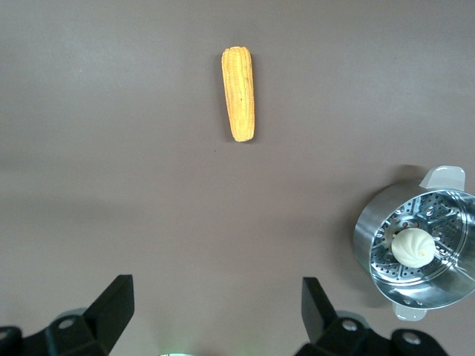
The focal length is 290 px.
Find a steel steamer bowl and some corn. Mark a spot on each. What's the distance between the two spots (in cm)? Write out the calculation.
Steel steamer bowl: at (441, 211), depth ~ 57.8 cm
Corn: at (236, 64), depth ~ 46.4 cm
Difference in the image plane ~ 48.5 cm
Depth difference = 57.8 - 46.4 = 11.4 cm
Total distance = sqrt(difference in the image plane**2 + depth difference**2) = sqrt(48.5**2 + 11.4**2) = 49.8 cm
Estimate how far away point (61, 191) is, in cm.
55.9
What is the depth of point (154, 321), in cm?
63.6
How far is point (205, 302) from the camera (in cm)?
62.5
